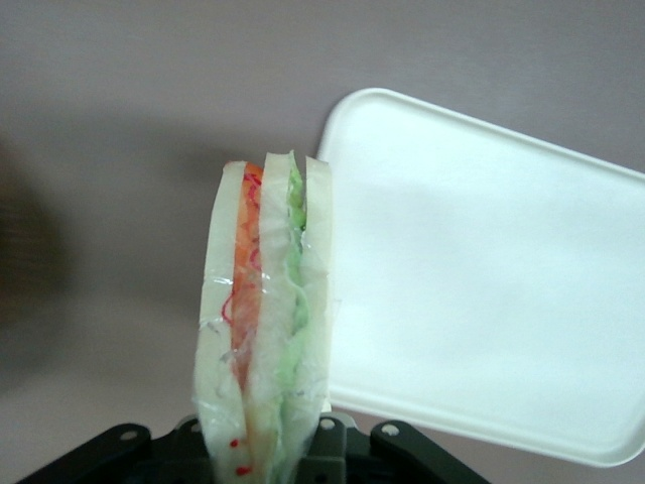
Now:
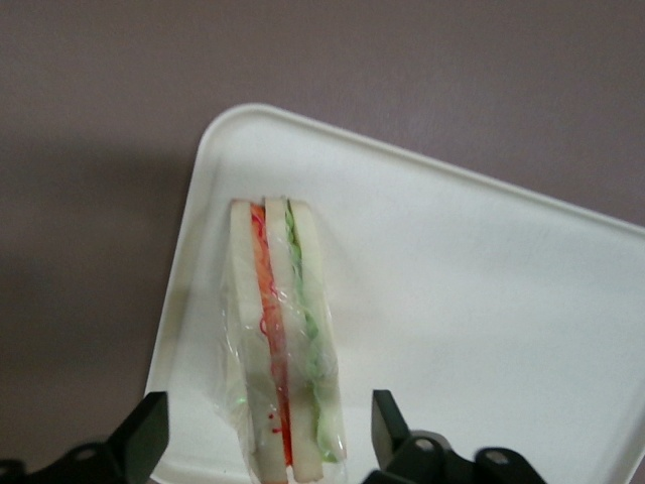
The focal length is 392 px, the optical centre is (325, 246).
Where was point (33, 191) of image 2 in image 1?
[196, 158]
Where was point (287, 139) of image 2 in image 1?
[396, 116]
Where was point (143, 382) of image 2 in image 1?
hidden
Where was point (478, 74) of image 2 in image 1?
[562, 57]
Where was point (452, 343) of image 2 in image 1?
[521, 288]
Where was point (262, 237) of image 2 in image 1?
moved
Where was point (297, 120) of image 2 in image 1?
[405, 100]
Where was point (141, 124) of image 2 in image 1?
[280, 104]
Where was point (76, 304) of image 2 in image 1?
hidden
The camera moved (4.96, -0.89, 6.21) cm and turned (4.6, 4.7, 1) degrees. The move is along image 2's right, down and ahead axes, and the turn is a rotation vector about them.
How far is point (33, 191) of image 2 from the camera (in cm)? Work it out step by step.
Match in image 1: (196, 158)
Lens distortion: small
Without the rotation = (196, 158) rotated by (-4.6, -4.7, -1) degrees = (160, 191)
Shift in x = 160 - 33 = 127 px
Pixels from centre = 160 - 325 = -165 px
Depth = (focal length · move right - pixels from centre · move ahead) / shift = (392 · 4.96 - (-165) · 6.21) / 127 = (1944.32 - (-1024.65)) / 127 = 2968.97 / 127 = 23.4 cm
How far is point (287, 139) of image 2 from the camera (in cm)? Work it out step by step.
Match in image 1: (396, 116)
Lens distortion: small
Without the rotation = (396, 116) rotated by (-4.6, -4.7, -1) degrees = (360, 150)
Shift in x = 360 - 287 = 73 px
Pixels from centre = 360 - 325 = 35 px
Depth = (focal length · move right - pixels from centre · move ahead) / shift = (392 · 4.96 - 35 · 6.21) / 73 = (1944.32 - 217.35) / 73 = 1726.97 / 73 = 23.7 cm
